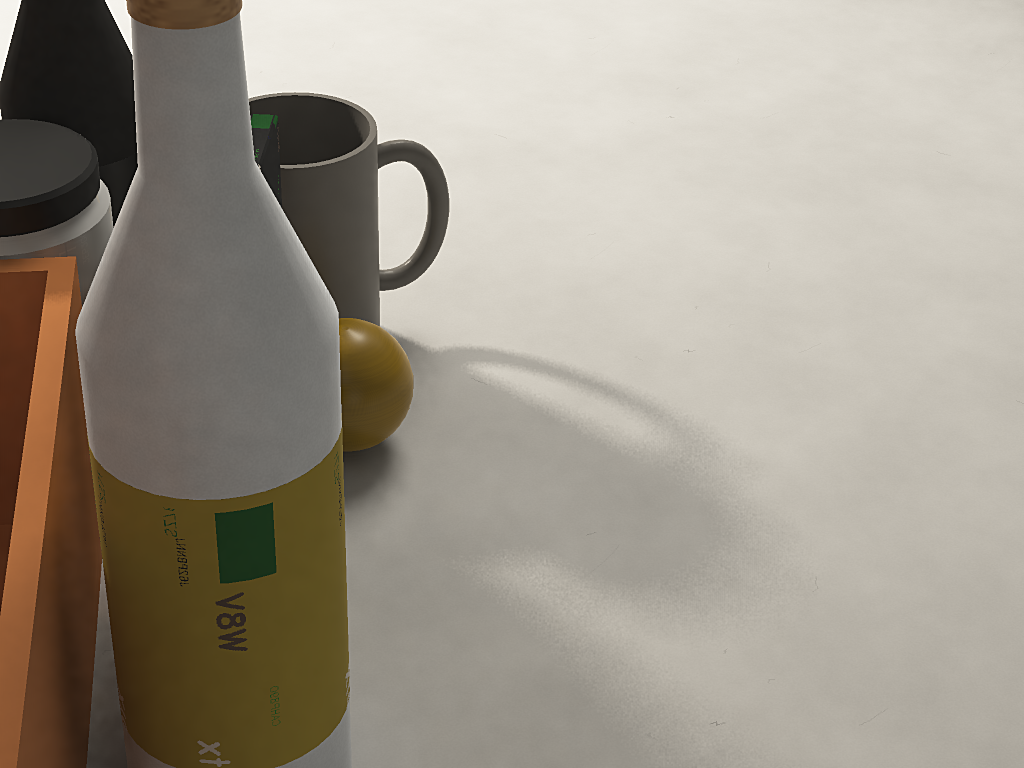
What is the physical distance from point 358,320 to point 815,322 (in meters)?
0.238

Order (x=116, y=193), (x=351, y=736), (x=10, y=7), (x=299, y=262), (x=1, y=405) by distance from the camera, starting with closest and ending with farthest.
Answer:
(x=299, y=262) → (x=351, y=736) → (x=1, y=405) → (x=116, y=193) → (x=10, y=7)

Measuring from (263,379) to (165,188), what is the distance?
2.32 inches

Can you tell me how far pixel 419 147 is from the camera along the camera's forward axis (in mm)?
857

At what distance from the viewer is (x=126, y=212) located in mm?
529

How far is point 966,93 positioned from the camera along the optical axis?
1137 millimetres

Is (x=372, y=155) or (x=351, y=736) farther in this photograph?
(x=372, y=155)

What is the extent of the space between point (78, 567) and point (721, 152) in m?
0.514

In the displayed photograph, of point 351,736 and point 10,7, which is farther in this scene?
point 10,7

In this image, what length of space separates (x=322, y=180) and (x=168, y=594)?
0.920 ft

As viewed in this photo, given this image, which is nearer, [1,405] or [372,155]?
[1,405]

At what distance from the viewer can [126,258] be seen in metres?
0.527

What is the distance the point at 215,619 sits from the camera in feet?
1.876

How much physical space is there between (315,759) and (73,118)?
0.296 m

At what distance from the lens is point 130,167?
799 millimetres

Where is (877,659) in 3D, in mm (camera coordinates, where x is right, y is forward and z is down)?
(138, 721, 104)

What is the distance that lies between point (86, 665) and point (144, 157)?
236mm

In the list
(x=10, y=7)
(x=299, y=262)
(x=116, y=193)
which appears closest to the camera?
(x=299, y=262)

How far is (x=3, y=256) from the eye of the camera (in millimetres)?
716

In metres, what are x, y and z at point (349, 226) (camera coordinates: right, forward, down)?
(-0.070, 0.827, -0.068)

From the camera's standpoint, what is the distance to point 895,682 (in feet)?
2.332

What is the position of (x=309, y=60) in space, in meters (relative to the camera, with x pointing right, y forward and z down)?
(-0.122, 1.152, -0.195)

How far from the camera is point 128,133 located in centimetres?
79.1
